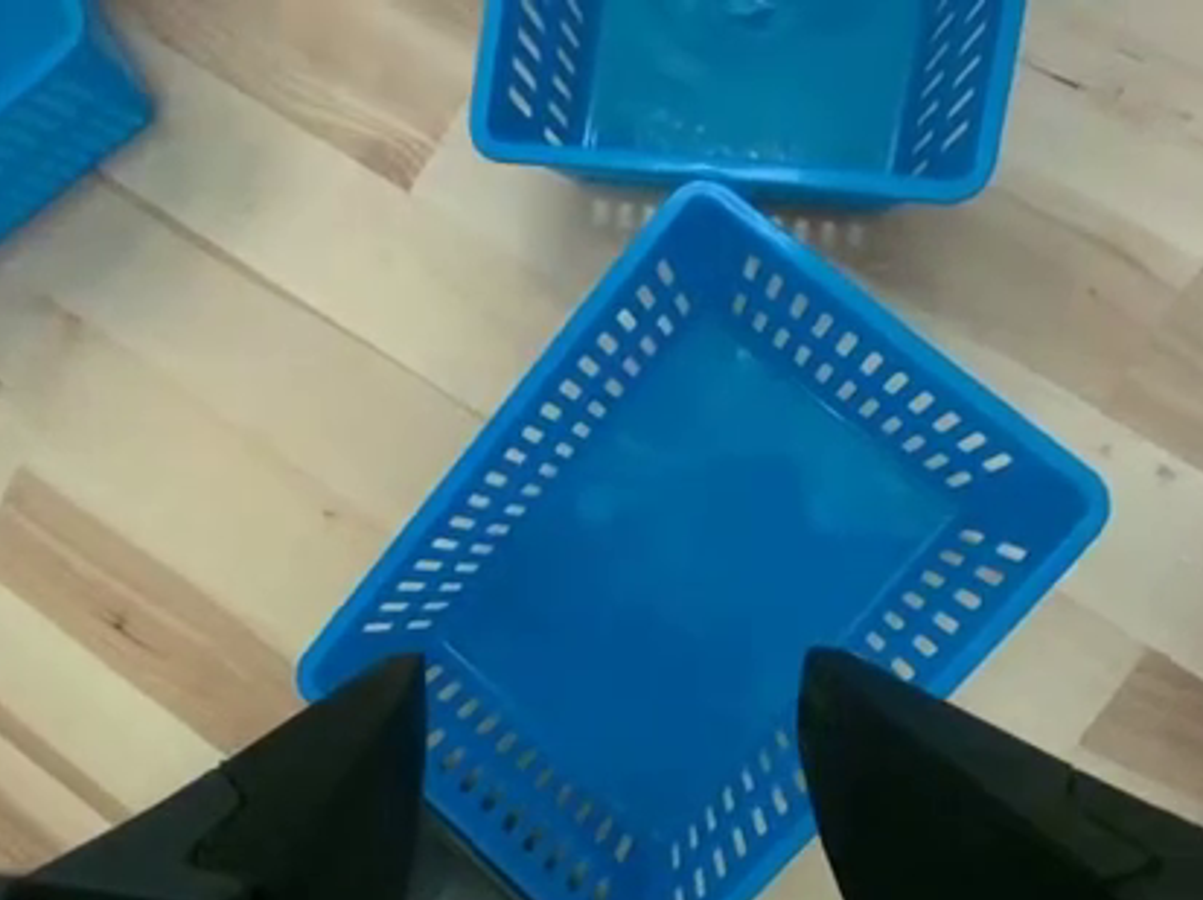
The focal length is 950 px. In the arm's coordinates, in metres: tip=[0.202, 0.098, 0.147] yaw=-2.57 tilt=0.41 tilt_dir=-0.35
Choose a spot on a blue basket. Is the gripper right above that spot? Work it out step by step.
Blue basket: at (709, 569)
Where the gripper would land: (715, 575)
Offset right in the picture ≈ -0.003 m
Offset up in the picture ≈ 0.002 m
Picture right, in the arm's axes = (cos(yaw), sin(yaw)) = (cos(-2.57), sin(-2.57)) = (-0.841, -0.541)
Picture up, in the arm's axes = (-sin(yaw), cos(yaw)) = (0.541, -0.841)
Move = offset right * picture right + offset up * picture up = -0.003 * (-0.841, -0.541) + 0.002 * (0.541, -0.841) = (0.004, 0.000) m
New position = tip + move = (0.202, 0.098) + (0.004, 0.000) = (0.206, 0.098) m
Length of the move = sqrt(0.004^2 + 0.000^2) = 0.004 m
Lined up (within 0.02 m)? 0.004 < 0.02, so yes
